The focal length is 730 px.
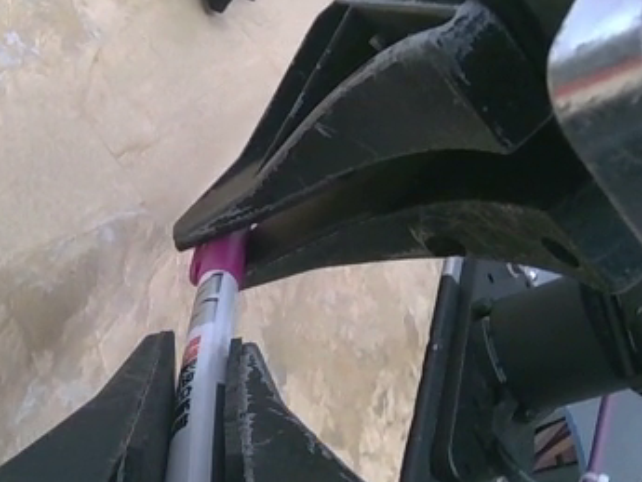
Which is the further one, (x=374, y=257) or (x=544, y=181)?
(x=374, y=257)

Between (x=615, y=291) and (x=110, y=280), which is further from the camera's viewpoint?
(x=110, y=280)

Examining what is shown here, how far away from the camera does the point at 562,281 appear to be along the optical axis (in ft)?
1.256

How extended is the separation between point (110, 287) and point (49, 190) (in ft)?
0.117

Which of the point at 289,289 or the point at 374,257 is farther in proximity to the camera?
the point at 289,289

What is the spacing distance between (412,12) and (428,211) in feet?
0.134

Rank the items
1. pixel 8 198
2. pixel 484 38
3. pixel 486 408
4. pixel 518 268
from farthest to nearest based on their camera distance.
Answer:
pixel 518 268 → pixel 486 408 → pixel 8 198 → pixel 484 38

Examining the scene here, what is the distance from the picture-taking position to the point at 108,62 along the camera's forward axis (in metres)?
0.262

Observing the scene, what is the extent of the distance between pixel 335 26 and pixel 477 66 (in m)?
0.079

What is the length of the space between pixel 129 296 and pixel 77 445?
146 millimetres

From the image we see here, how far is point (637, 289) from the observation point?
1.097ft

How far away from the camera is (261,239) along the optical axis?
19.4 centimetres

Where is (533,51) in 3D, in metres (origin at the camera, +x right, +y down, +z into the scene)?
(0.031, -0.028, 0.111)

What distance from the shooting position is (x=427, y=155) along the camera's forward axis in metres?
0.155

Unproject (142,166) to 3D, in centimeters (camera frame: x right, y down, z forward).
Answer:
(-6.4, -2.7, 25.6)

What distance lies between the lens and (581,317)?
1.194ft

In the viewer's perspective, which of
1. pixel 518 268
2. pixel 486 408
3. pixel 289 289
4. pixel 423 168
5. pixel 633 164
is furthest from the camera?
pixel 518 268

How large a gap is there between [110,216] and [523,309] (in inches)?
9.19

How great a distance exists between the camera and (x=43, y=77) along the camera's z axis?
0.233m

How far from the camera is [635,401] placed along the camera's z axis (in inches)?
23.14

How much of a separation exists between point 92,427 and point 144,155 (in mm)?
180

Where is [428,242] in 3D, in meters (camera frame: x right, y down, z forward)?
(0.023, 0.000, 0.161)

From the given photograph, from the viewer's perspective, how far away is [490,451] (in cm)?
35.8
